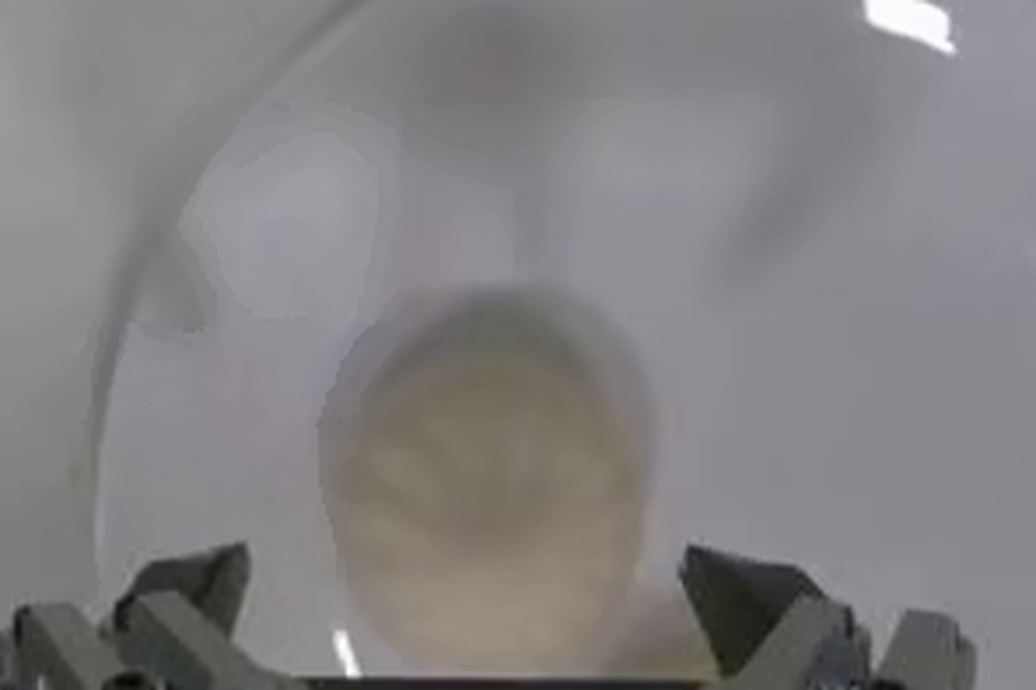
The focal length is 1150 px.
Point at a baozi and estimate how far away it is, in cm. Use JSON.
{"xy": [491, 481], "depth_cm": 30.6}
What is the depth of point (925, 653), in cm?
16.3
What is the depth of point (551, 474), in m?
0.31
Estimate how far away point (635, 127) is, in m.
0.30
